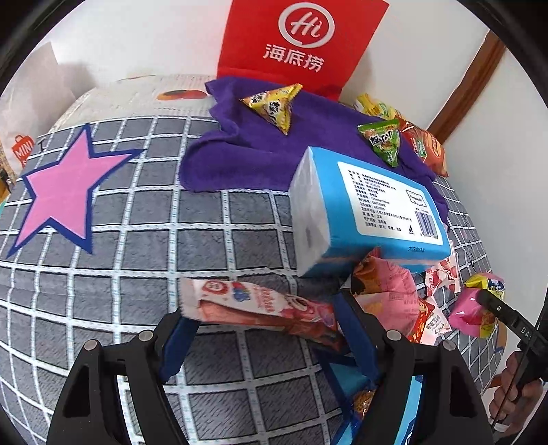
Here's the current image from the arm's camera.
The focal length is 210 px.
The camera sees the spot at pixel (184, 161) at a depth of 156 mm.
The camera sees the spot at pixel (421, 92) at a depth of 385 mm.
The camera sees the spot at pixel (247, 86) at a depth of 258 mm.
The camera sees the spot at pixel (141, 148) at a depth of 178 mm.
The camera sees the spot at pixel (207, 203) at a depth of 168 mm.
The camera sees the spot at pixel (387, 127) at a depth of 266 mm.
